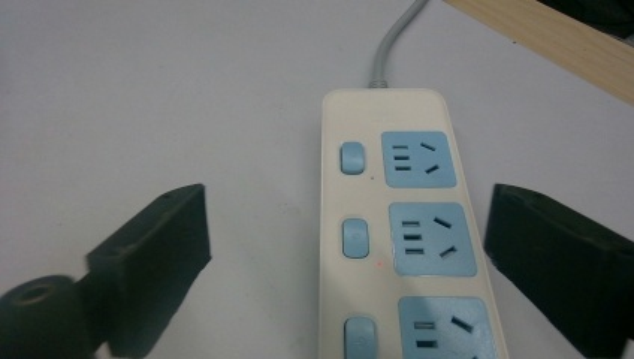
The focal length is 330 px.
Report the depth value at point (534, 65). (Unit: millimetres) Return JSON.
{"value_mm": 235}
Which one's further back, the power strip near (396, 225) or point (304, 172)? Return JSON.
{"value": "point (304, 172)"}
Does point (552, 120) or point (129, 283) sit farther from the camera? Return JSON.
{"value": "point (552, 120)"}
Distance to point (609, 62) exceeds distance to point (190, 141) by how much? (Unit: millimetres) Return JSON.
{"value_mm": 43}
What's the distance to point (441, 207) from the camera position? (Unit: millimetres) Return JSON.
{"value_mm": 148}
